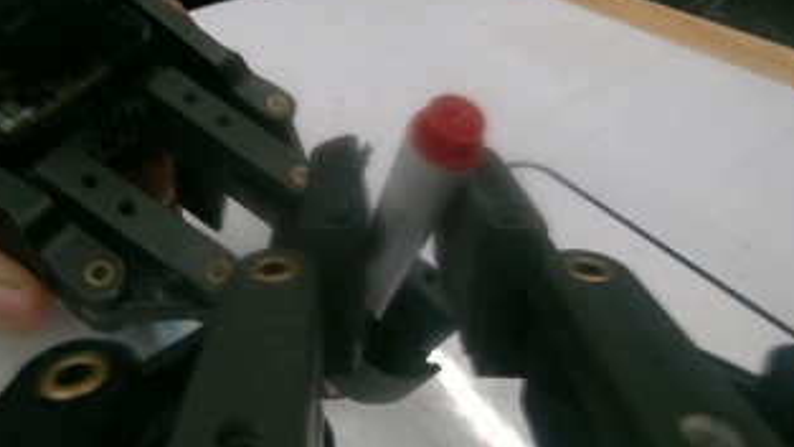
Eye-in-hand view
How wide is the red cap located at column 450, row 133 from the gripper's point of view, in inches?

Roughly 0.4 inches

